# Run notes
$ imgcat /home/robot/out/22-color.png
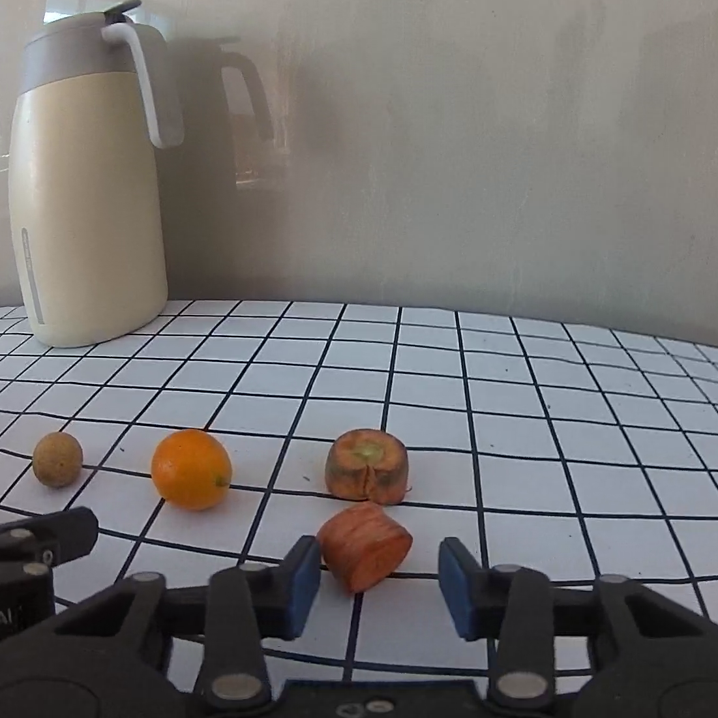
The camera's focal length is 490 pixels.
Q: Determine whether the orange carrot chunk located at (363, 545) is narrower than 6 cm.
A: Yes.
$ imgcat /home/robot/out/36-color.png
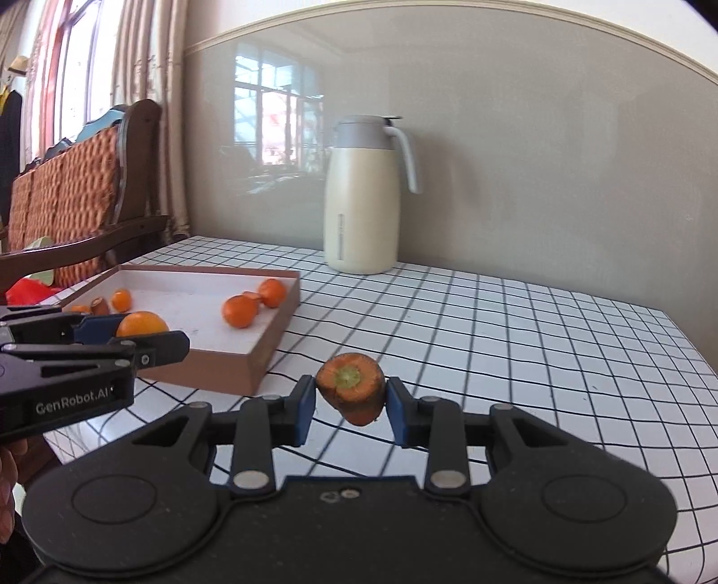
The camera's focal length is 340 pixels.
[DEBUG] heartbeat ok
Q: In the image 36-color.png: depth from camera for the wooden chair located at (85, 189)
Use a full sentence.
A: In camera coordinates, the wooden chair located at (85, 189) has a depth of 70.4 cm.
